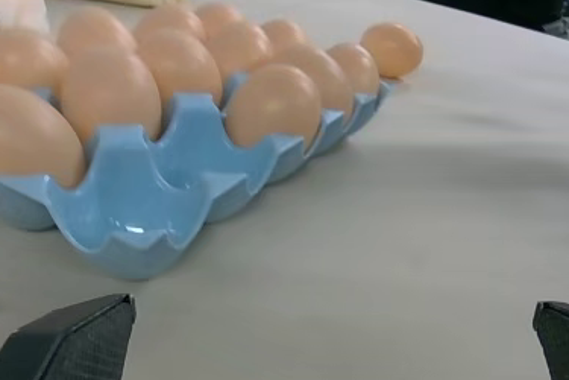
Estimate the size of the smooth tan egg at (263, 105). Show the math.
Real span ≈ 4.0 cm
Opposite edges: (228, 105), (320, 105)
Span in pixels = 320 − 228 = 92 px
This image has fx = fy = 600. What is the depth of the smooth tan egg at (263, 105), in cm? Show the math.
Depth = focal length × real span / span in pixels = 600 × 4.0 / 92 = 26.1 cm
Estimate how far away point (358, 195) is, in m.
0.29
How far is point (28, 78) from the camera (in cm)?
23.7
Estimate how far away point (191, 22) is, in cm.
31.9
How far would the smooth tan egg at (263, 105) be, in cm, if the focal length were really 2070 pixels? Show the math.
Depth = focal length × real span / span in pixels = 2070 × 4.0 / 92 = 90.0 cm
